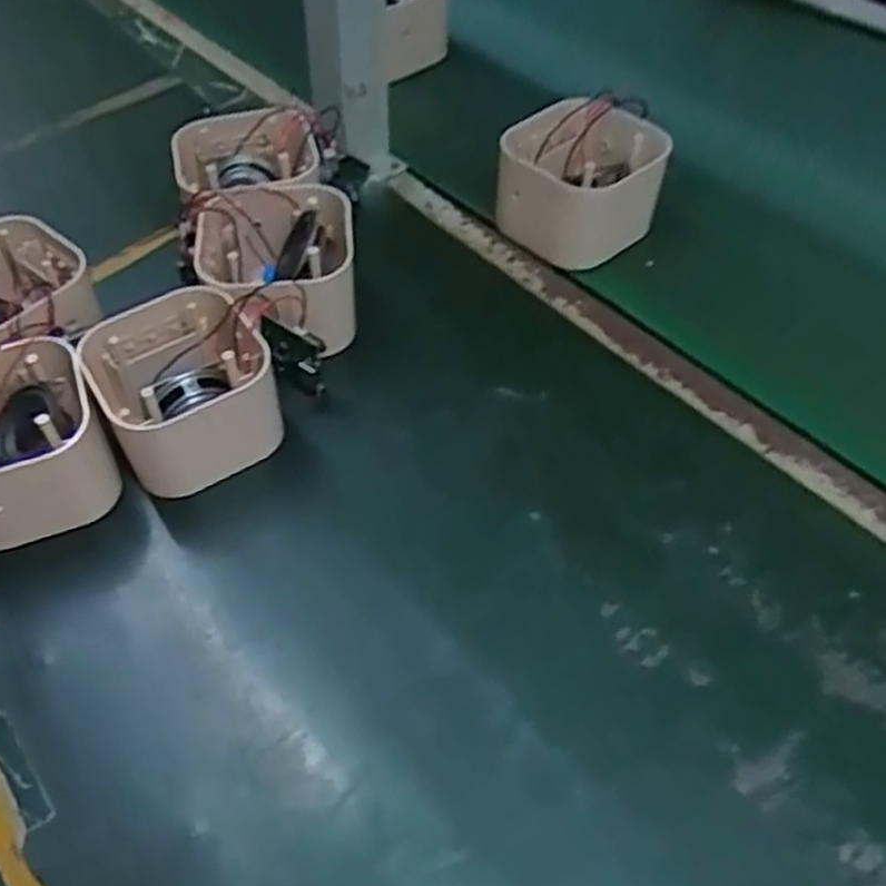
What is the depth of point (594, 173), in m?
0.529
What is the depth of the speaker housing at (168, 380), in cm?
47.5
